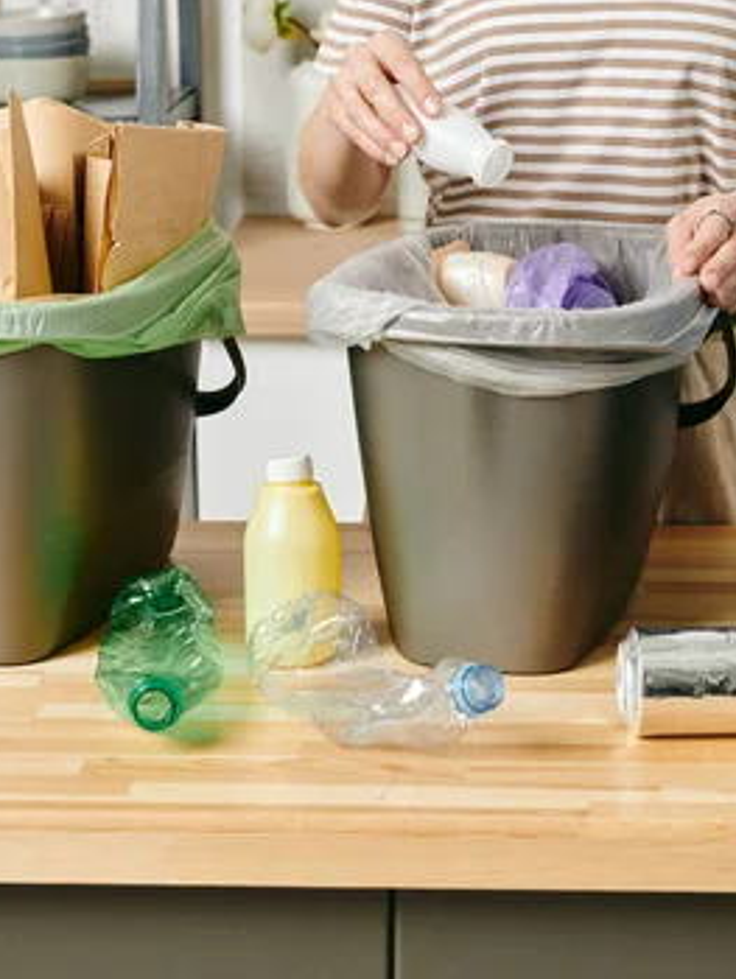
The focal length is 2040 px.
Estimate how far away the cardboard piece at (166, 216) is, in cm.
127.5
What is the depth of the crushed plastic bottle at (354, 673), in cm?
120.2
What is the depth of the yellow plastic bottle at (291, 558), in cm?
128.3
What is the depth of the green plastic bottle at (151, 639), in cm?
122.7
